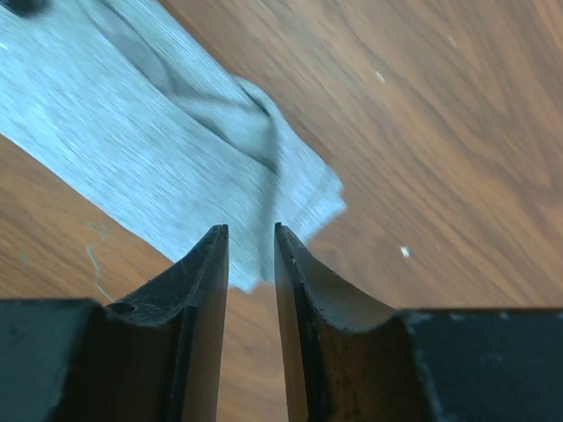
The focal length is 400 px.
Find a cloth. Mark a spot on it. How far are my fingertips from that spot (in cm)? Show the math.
Where the fingertips would meet: pixel (250, 232), depth ≈ 14.9 cm
Cloth: pixel (95, 83), depth ≈ 16.6 cm
Forward = object depth - fingertip depth = 16.6 - 14.9 = 1.7 cm
Right of the fingertips ≈ -6.5 cm
Down from the fingertips ≈ -6.0 cm
Straight-line distance = sqrt(forward^2 + right^2 + down^2) = sqrt(1.7^2 + (-6.5)^2 + (-6.0)^2) = 9.0 cm
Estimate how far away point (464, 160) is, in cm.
21.6
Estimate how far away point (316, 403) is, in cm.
6.9
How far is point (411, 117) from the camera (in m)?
0.203
